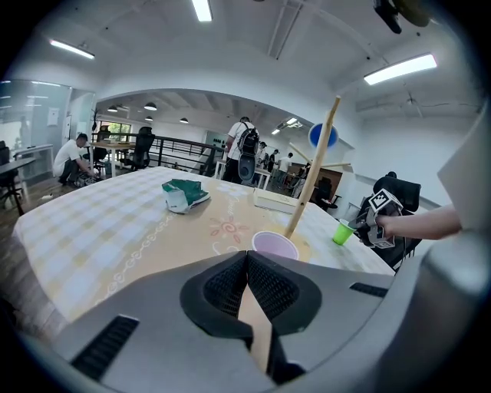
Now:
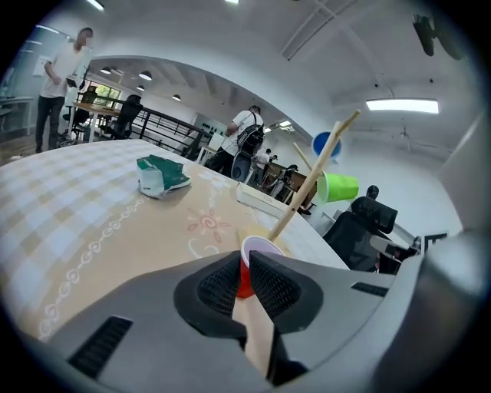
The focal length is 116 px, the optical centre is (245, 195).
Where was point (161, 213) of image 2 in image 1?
[188, 224]
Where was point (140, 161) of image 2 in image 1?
[164, 185]
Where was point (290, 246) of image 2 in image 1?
[309, 240]
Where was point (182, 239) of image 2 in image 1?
[207, 242]
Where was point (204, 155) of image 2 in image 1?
[220, 169]
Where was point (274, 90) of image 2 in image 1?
[272, 91]
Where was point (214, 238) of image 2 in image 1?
[234, 240]
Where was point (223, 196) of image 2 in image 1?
[241, 203]
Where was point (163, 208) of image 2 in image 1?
[189, 220]
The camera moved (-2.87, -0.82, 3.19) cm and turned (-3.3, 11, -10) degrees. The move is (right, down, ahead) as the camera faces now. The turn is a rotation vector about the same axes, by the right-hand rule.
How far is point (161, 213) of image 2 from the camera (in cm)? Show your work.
Match in image 1: (188, 224)
Lens distortion: too large to triangulate
Estimated depth ≈ 20.9 cm
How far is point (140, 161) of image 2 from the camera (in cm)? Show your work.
Match in image 1: (164, 185)
Lens distortion: too large to triangulate
Estimated depth ≈ 19.8 cm
